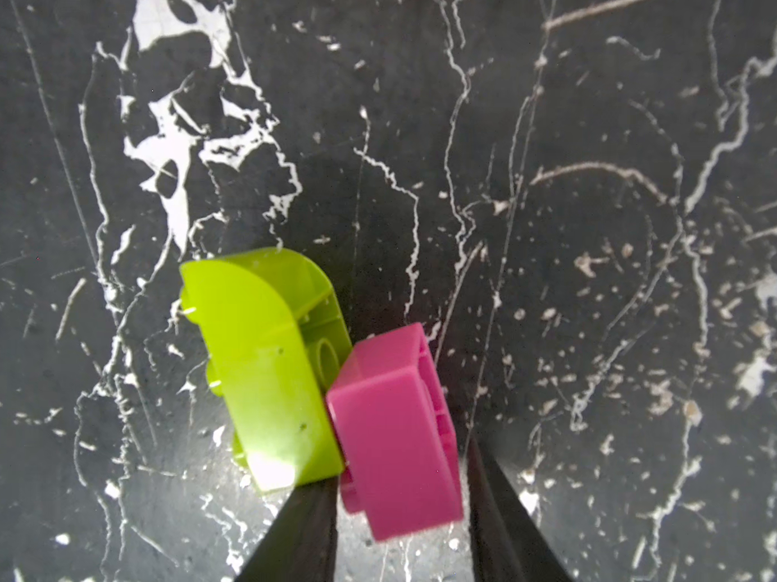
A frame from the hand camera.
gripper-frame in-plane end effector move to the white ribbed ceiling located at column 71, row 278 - can't see any white ribbed ceiling
